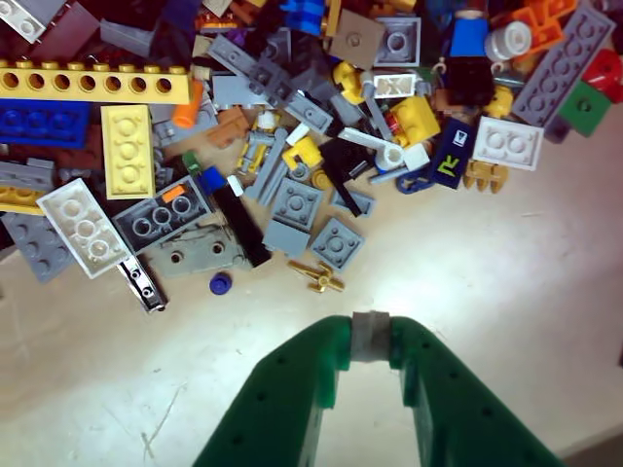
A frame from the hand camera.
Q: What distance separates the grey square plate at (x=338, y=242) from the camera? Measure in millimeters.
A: 140
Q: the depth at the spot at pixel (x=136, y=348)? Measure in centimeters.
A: 13.9
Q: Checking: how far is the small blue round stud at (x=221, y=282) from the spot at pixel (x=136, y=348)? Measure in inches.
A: 1.8
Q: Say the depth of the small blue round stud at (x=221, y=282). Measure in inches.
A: 5.3
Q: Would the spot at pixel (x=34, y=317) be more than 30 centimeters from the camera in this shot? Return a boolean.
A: False
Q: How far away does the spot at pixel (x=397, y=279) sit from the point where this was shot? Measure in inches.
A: 5.9
